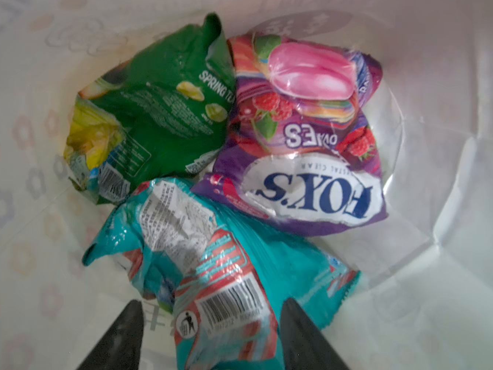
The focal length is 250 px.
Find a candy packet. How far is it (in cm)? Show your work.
Position in the image: (298, 173)
Edge pixels: (282, 230), (328, 46)
Apparent size = √((328 − 282)² + (230 − 46)²) = 190 px
Actual size ≈ 10.5 cm
Distance from the camera = focal length × actual size / apparent size = 250 × 10.5 / 190 = 13.8 cm
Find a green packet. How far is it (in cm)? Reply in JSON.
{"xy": [151, 114], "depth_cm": 15.0}
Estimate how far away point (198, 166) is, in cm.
16.1
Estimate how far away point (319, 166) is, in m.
0.135
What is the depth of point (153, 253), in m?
0.148
